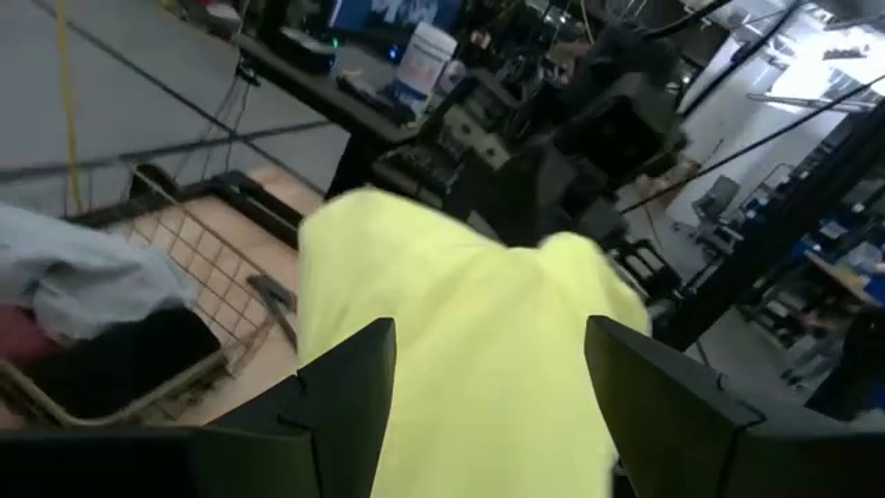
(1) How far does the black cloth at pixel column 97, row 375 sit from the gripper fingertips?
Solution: ~393 millimeters.
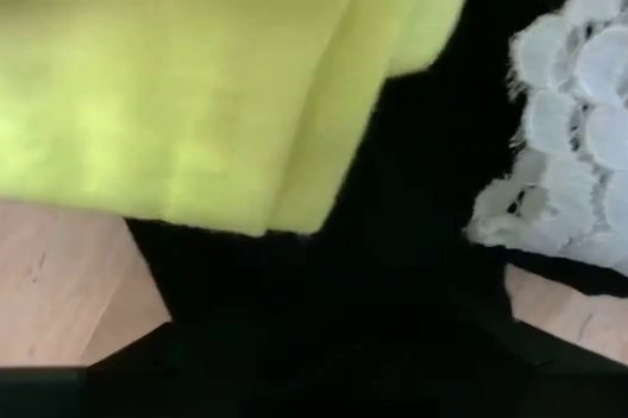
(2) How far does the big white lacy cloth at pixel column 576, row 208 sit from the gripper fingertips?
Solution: ~63 millimeters.
